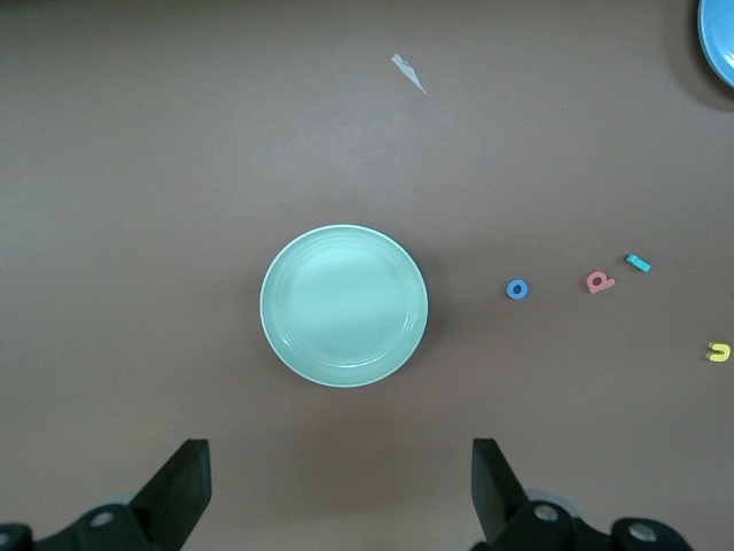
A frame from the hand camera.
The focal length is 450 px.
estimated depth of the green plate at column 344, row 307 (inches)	21.4
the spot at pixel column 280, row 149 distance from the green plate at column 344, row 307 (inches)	7.9
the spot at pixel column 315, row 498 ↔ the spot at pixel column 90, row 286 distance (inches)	15.8
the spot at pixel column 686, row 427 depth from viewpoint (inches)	23.1
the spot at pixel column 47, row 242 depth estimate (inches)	20.9
